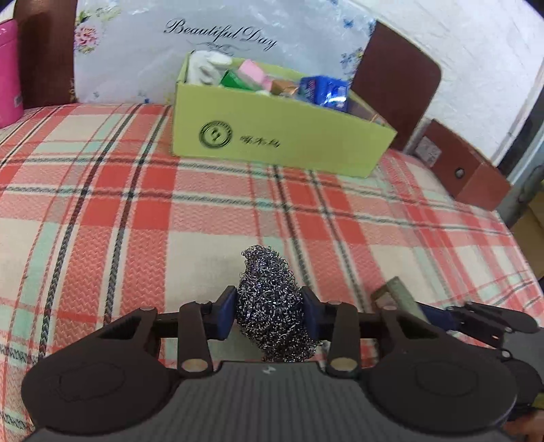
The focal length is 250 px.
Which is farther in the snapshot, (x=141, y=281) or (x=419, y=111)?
(x=419, y=111)

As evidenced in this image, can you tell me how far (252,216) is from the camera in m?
0.24

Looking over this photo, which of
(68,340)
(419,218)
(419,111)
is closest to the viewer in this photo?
(68,340)

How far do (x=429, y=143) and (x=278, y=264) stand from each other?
55.8cm

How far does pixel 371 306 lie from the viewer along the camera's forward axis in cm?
20.9

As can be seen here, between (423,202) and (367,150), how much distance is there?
169mm

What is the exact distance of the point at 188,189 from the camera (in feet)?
0.77

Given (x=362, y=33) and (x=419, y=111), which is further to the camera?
(x=419, y=111)

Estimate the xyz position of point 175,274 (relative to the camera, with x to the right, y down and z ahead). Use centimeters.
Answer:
(-6.9, 3.3, 17.7)

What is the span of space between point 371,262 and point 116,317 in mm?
235

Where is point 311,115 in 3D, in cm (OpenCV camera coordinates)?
(4.6, -12.4, 25.0)

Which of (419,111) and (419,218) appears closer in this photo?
(419,218)

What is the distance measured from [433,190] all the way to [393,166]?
0.10 meters

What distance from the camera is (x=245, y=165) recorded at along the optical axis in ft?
0.93

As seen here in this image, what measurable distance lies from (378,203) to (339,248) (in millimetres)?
130

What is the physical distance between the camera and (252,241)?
0.22m

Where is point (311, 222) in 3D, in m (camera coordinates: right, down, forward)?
(0.044, -0.008, 0.257)

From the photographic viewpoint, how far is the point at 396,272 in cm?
24.9

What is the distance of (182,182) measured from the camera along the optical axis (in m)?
0.24

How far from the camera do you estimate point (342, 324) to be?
0.08 m

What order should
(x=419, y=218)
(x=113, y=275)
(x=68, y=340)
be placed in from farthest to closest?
(x=419, y=218) > (x=113, y=275) > (x=68, y=340)

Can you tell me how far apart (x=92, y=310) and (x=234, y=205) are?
0.514 feet

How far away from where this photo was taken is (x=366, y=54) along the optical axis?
34.2cm
